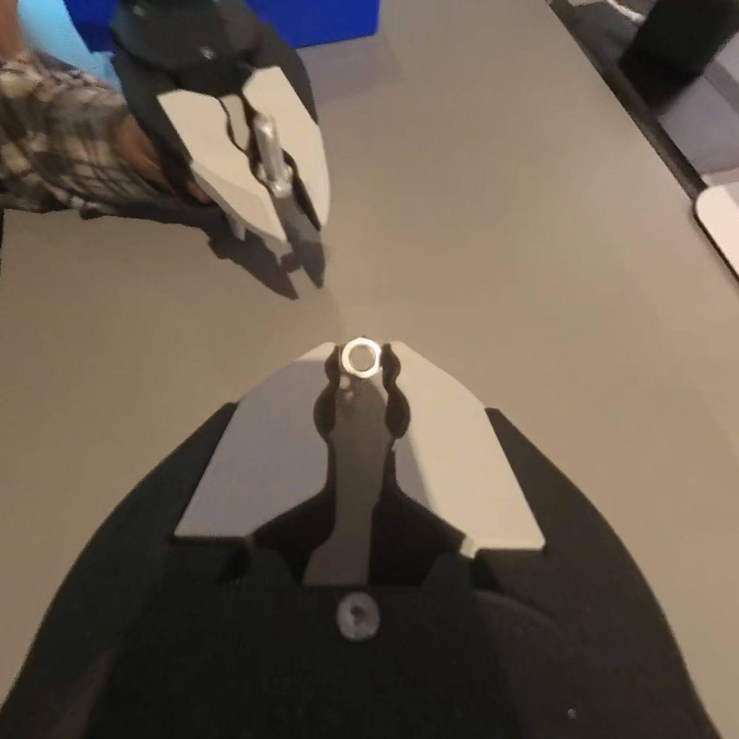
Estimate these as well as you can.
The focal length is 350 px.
- Distance of the point at <35, 260> from the lens in cm? Number only.
= 28.4
- Range to the point at <149, 453> in cm? Number only.
= 23.5
- Is the point at <141, 466> less than 9cm away from where the picture was taken?
= nope
- Is the point at <434, 542> farther from the camera than the point at <691, 64>?
= nope
- How far does the camera sit from the point at <703, 345> in cm? Number only.
= 26.8
- How far away from the viewer does the point at <436, 432> sit in cm? Number only.
= 8.6
